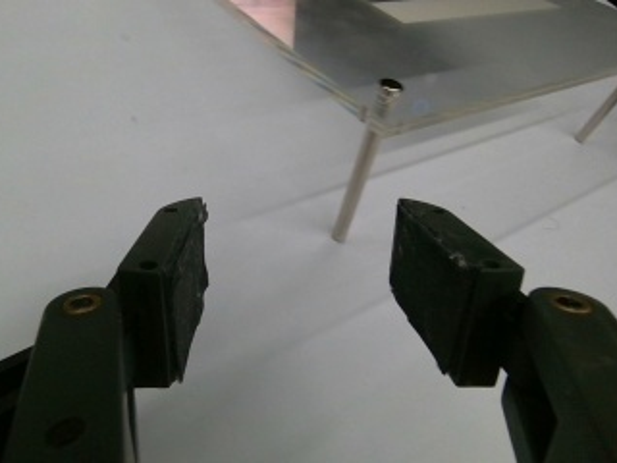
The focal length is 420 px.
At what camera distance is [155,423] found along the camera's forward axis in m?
0.12

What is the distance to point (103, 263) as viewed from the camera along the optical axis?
0.463 feet

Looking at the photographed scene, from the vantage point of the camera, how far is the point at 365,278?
175mm

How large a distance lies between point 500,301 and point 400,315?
9.4 centimetres

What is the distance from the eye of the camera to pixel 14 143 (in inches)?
6.10

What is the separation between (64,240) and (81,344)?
0.10m

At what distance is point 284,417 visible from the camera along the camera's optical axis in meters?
0.13

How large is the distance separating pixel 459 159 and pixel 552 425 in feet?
0.64

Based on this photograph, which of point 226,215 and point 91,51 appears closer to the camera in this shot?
point 226,215

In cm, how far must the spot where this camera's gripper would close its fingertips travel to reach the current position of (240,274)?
5.4

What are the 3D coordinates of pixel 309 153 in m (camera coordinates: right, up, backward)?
(0.000, 0.038, -0.206)

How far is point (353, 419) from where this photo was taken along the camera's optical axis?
0.14 m

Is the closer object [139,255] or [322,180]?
[139,255]

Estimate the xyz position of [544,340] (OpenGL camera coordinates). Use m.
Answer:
(0.036, -0.017, -0.068)

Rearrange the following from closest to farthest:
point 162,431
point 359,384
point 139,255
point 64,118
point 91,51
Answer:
point 139,255, point 162,431, point 359,384, point 64,118, point 91,51

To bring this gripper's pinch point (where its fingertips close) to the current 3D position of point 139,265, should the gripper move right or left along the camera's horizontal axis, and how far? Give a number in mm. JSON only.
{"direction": "left", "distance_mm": 30}

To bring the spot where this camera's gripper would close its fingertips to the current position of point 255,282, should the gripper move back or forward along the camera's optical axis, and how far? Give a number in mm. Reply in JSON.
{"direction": "forward", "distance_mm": 45}

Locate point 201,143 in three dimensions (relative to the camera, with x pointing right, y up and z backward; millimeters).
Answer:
(-49, 40, -187)

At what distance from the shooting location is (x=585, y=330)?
0.07m

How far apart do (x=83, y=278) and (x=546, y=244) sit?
0.22 m

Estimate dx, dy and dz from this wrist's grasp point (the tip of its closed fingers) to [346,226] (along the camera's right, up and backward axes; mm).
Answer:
(15, 4, -65)

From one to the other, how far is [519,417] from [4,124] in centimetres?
19.4

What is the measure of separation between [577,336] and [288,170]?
14.5 centimetres

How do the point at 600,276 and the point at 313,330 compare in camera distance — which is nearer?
the point at 313,330

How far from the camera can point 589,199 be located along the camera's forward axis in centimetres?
26.1

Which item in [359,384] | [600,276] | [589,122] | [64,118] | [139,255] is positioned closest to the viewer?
[139,255]

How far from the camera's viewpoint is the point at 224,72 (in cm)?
22.0
